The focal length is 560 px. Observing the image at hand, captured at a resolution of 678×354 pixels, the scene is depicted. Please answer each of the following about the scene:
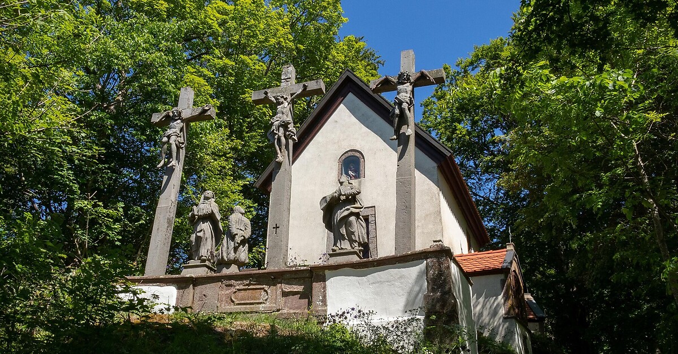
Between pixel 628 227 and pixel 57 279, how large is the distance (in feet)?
33.8

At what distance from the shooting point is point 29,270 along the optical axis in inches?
220

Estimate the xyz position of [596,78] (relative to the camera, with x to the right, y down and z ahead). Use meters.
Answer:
(4.09, -1.56, 8.83)

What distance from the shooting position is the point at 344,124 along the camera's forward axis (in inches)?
657

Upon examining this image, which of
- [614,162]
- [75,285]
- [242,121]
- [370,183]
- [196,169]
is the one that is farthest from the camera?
[242,121]

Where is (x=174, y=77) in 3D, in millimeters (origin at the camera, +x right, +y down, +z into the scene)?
(-4984, -3026, 16844)

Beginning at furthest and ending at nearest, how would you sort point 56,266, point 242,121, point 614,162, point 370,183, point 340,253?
point 242,121 > point 370,183 > point 614,162 > point 340,253 > point 56,266

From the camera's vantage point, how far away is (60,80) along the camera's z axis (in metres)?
13.3

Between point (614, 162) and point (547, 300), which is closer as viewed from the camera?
point (614, 162)

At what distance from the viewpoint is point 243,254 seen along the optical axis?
1008 centimetres

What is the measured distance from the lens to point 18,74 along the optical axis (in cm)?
1102

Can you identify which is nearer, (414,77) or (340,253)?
(340,253)

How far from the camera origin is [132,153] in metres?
17.9

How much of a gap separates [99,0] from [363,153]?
1057cm

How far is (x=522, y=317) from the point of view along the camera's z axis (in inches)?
598

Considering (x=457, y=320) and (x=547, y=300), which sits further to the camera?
(x=547, y=300)

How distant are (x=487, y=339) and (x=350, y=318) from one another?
3953 mm

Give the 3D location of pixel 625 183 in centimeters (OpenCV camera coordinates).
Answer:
(529, 11, 1027)

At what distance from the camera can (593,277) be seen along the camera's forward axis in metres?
13.6

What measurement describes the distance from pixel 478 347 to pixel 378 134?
290 inches

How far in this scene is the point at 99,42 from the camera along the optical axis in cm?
1495

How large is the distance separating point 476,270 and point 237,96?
1207 cm

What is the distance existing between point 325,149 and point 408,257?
9035 mm
